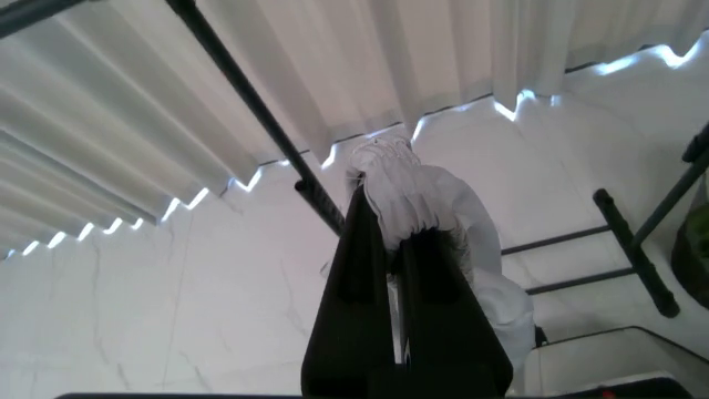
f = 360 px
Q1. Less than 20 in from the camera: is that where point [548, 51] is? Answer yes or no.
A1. no

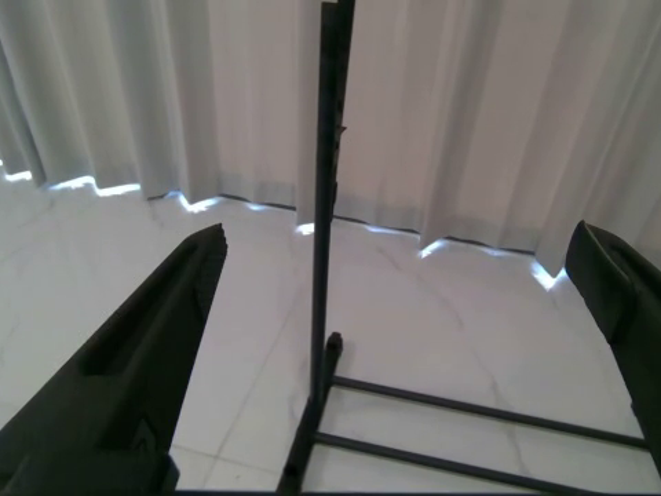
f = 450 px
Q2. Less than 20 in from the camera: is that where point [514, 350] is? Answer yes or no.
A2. no

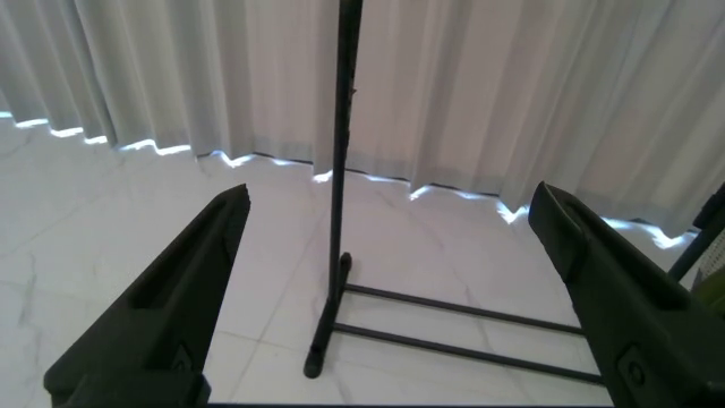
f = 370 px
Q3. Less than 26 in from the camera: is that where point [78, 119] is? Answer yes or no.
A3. no

